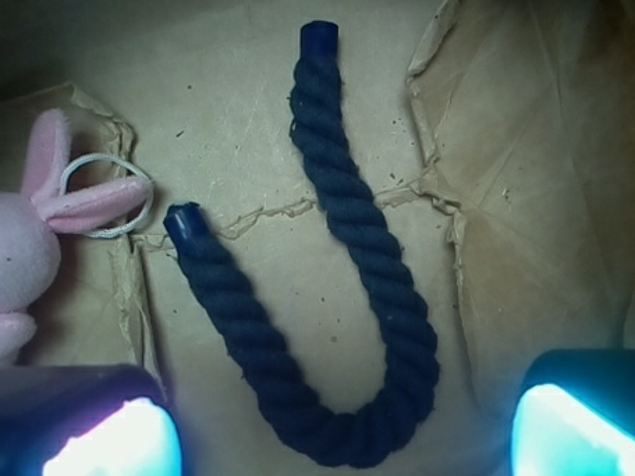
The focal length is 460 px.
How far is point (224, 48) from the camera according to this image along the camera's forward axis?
0.155 meters

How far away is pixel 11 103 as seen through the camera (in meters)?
0.149

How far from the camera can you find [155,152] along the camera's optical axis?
0.156 meters

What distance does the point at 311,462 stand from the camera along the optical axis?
0.154 m

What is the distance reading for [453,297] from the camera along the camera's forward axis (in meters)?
0.155

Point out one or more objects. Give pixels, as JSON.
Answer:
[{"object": "blue rope", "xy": [405, 319]}]

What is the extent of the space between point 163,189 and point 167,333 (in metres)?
0.048

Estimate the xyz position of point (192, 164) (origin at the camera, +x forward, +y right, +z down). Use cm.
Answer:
(15.6, -4.2, -2.5)

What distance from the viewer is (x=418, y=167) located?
0.509 feet

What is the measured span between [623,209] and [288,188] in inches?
4.52

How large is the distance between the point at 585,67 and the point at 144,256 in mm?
160

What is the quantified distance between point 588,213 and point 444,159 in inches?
2.16

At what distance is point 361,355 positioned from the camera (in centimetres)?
15.8

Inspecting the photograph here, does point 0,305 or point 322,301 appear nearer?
point 0,305

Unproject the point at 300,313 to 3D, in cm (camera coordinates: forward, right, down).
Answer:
(15.8, -0.6, 2.6)

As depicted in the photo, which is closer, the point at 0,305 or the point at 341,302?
the point at 0,305

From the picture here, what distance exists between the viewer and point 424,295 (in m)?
0.155
